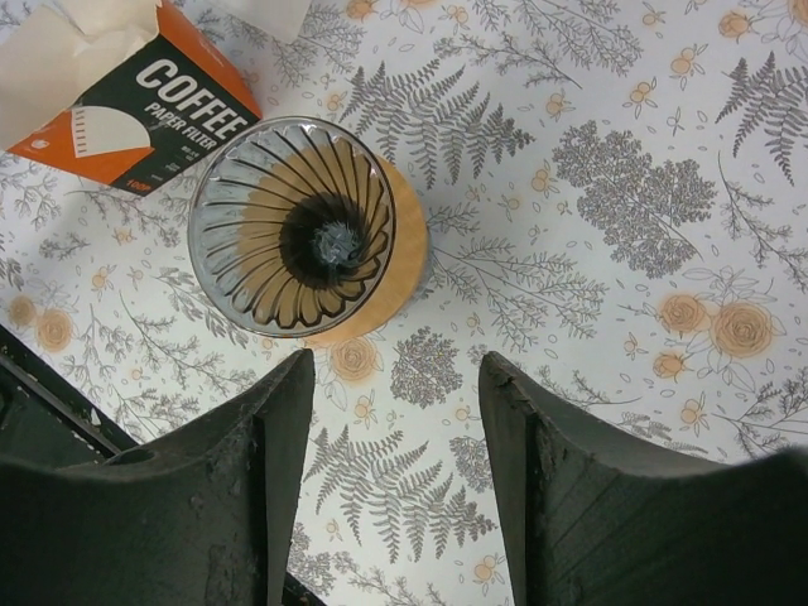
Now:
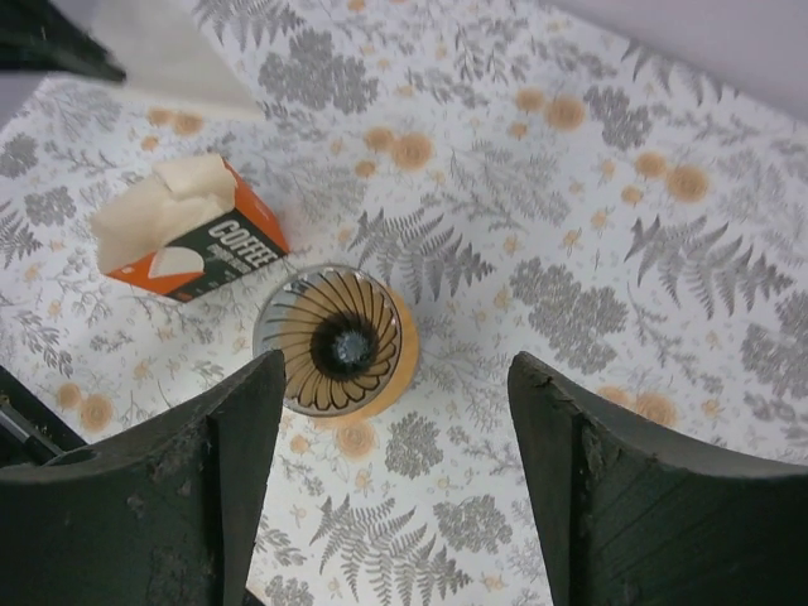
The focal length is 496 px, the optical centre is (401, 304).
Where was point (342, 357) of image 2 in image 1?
[325, 257]
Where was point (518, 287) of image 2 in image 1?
[564, 162]
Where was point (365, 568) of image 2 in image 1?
[368, 509]
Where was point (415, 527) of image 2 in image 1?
[428, 464]
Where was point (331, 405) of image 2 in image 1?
[298, 322]
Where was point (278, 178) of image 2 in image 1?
[247, 27]
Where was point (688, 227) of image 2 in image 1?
out of view
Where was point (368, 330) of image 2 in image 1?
[355, 217]
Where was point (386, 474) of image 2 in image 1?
[392, 402]
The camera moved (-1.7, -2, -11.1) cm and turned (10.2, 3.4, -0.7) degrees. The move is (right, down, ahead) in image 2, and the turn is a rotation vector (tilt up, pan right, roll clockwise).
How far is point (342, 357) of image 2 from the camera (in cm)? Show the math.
Same point in image 1: (325, 257)
Lens distortion: small
With the camera's turn undone = (325, 257) rotated by (-10.2, -3.4, 0.7) degrees = (295, 344)
Disparity in x = 295 − 342 = -47 px
Pixels from centre = 295 − 401 = -106 px
Depth = (focal length × move right − pixels from centre × move ahead) / disparity = (496 × (-1.7) − (-106) × (-11.1)) / (-47) = (-843.2 − 1176.6) / (-47) = -2019.8 / (-47) = 43.0 cm
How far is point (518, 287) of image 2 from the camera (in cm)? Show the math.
Same point in image 1: (564, 162)
Lens distortion: small
With the camera's turn undone = (564, 162) rotated by (-10.2, -3.4, 0.7) degrees = (528, 257)
Disparity in y = 257 − 287 = -30 px
Pixels from centre = 257 − 304 = -47 px
Depth = (focal length × move down − pixels from centre × move ahead) / disparity = (496 × (-2) − (-47) × (-11.1)) / (-30) = (-992 − 521.7) / (-30) = -1513.7 / (-30) = 50.5 cm
